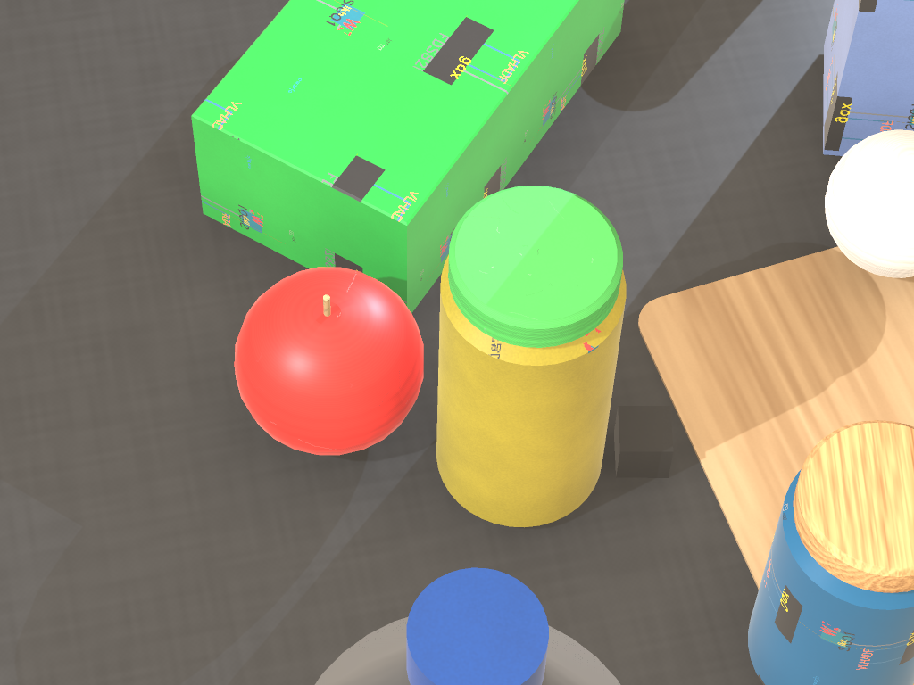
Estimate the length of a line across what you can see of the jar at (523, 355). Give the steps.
True size ≈ 6.0 cm
Edge pixels: (439, 354), (617, 358)
Apparent size = √((617 − 439)² + (358 − 354)²) = 178 px
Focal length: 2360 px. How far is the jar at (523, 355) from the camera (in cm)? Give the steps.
Depth = focal length × true size ÷ apparent size = 2360 × 6.0 ÷ 178 = 79.6 cm
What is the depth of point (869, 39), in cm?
89.1
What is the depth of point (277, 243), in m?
0.918
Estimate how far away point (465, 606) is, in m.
0.499
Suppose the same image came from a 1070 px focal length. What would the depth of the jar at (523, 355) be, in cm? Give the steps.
Depth = focal length × true size ÷ apparent size = 1070 × 6.0 ÷ 178 = 36.1 cm
